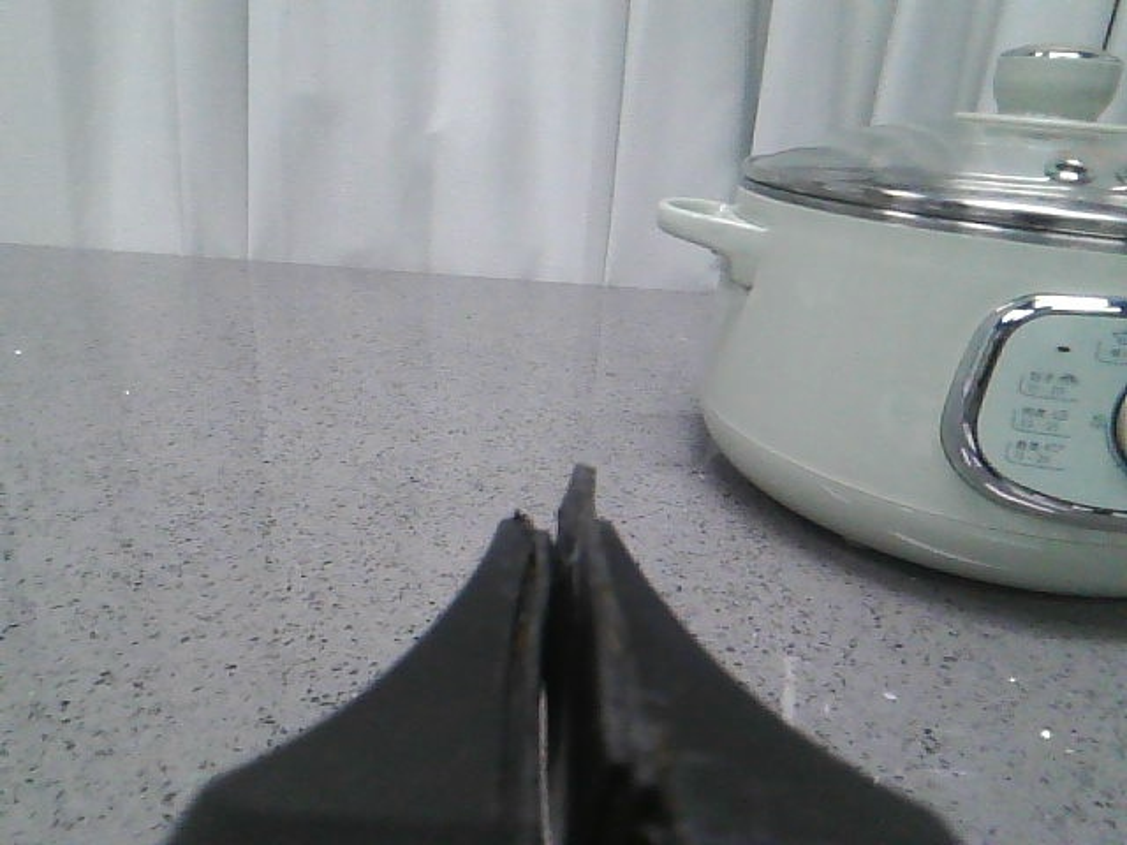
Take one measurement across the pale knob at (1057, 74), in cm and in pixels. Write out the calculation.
True size ≈ 2.6 cm
Opposite edges: (1054, 116), (1060, 48)
Size in the image = sqrt((1060 - 1054)^2 + (116 - 48)^2) = 68 px
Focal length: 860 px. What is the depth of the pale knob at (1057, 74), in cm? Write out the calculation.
Distance from the camera = focal length * true size / size in the image = 860 * 2.6 / 68 = 32.9 cm
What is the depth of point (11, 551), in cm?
30.5
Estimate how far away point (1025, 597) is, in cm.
32.2
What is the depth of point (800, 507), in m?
0.34
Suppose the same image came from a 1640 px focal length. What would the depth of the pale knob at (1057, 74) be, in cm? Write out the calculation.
Distance from the camera = focal length * true size / size in the image = 1640 * 2.6 / 68 = 62.7 cm
